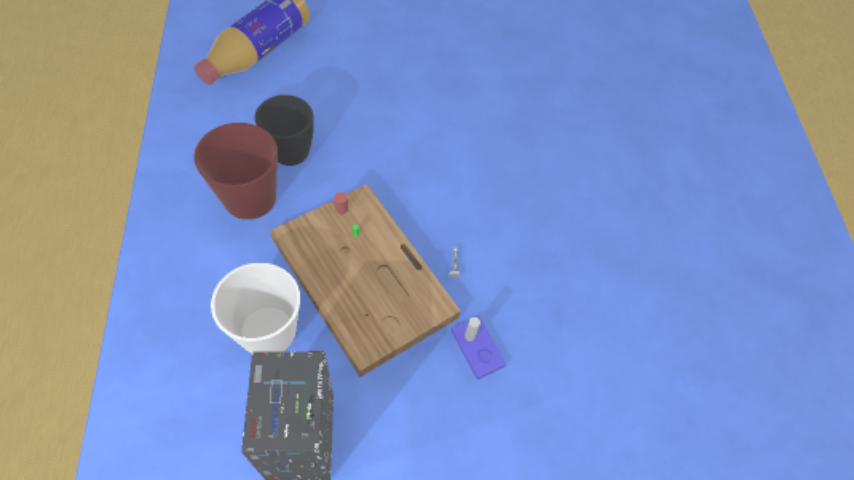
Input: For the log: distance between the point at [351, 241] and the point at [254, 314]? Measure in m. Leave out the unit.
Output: 0.132
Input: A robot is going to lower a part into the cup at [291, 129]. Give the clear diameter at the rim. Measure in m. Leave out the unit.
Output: 0.059
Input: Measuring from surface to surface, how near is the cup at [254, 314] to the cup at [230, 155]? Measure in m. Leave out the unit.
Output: 0.089
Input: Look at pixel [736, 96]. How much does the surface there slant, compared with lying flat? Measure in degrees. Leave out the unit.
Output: 0
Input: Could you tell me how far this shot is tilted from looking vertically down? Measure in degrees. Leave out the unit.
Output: 31
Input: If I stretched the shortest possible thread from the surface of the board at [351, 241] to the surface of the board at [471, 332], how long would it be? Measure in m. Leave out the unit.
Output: 0.008
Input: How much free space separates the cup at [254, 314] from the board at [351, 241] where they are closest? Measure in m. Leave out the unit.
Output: 0.023
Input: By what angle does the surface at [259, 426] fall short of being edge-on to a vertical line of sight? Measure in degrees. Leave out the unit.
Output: 90
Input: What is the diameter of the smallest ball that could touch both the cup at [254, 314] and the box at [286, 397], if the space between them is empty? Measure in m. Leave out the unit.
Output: 0.033
